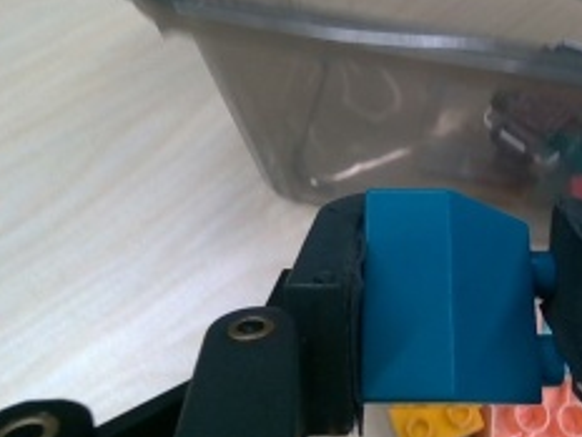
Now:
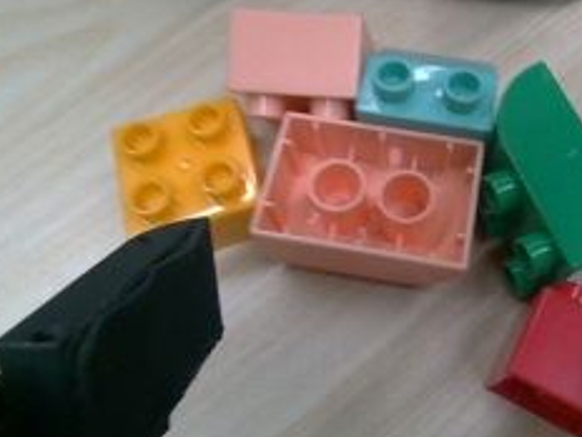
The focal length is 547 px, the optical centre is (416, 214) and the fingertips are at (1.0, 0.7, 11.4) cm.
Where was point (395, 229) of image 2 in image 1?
out of view
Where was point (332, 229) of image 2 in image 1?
out of view
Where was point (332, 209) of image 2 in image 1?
[534, 434]
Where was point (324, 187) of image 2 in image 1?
[526, 417]
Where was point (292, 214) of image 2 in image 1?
[506, 436]
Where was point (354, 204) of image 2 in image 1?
[544, 427]
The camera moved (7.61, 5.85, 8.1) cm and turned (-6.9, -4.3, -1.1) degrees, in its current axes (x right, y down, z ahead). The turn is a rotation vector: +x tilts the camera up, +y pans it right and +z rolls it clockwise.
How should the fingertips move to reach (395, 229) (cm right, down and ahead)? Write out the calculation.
Match in image 1: out of view, so can't triangulate
Depth by eye: about 12.4 cm
Right of the camera = (x - centre x) * depth / focal length = (395 - 416) * 12.4 / 547 = -0.5 cm
Down from the camera = (y - centre y) * depth / focal length = (229 - 214) * 12.4 / 547 = 0.3 cm
From the fingertips = (right, down, depth) - fingertips = (-0.5, 0.3, 12.4) - (1.0, 0.7, 11.4) = (-1.5, -0.4, 1.0) cm
Between the fingers? maybe
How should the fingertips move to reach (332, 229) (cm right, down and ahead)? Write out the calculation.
Match in image 1: out of view, so can't triangulate
Depth by eye: about 12.6 cm
Right of the camera = (x - centre x) * depth / focal length = (332 - 416) * 12.6 / 547 = -1.9 cm
Down from the camera = (y - centre y) * depth / focal length = (229 - 214) * 12.6 / 547 = 0.3 cm
From the fingertips = (right, down, depth) - fingertips = (-1.9, 0.3, 12.6) - (1.0, 0.7, 11.4) = (-2.9, -0.4, 1.2) cm
Between the fingers? maybe
